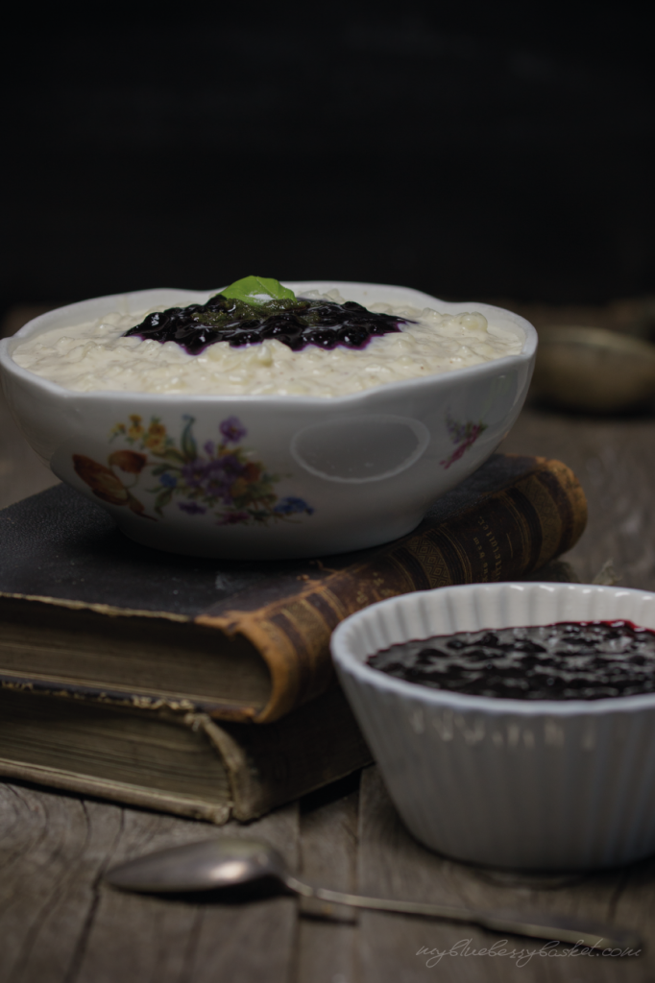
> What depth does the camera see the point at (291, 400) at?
0.424 m.
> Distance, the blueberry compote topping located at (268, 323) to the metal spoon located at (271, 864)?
0.158 m.
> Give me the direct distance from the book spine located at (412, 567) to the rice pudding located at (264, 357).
0.081 m.
